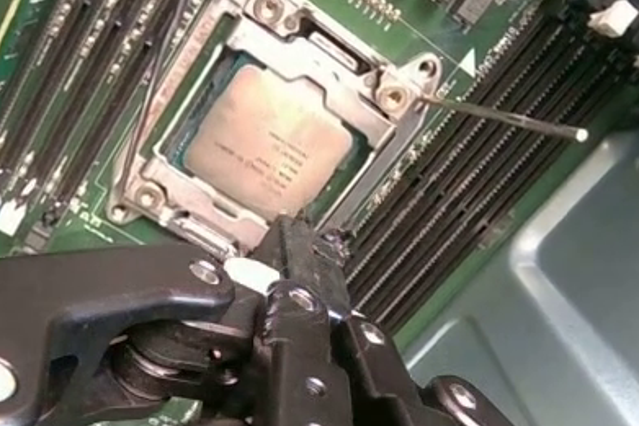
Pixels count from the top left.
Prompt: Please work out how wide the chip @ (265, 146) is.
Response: It's about 4.3 cm across.

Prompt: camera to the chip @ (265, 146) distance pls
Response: About 20.3 cm.

